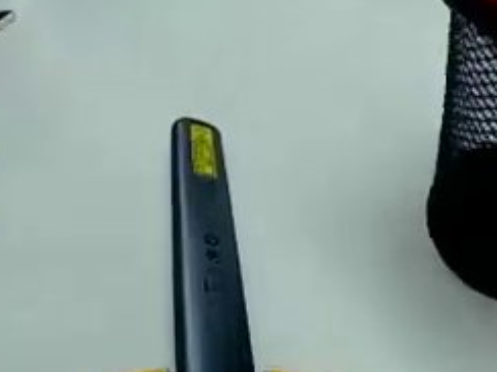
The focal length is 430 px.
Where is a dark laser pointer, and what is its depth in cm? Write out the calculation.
Pixel: (206, 275)
Edges: (174, 287), (241, 281)
Apparent span = √((241 − 174)² + (287 − 281)²) = 67 px
Real span ≈ 2.3 cm
Depth = focal length × real span ÷ apparent span = 430 × 2.3 ÷ 67 = 14.8 cm
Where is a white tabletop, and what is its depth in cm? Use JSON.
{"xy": [27, 214], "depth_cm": 22.6}
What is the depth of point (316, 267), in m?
0.156
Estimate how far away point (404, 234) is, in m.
0.153
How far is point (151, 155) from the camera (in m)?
0.232
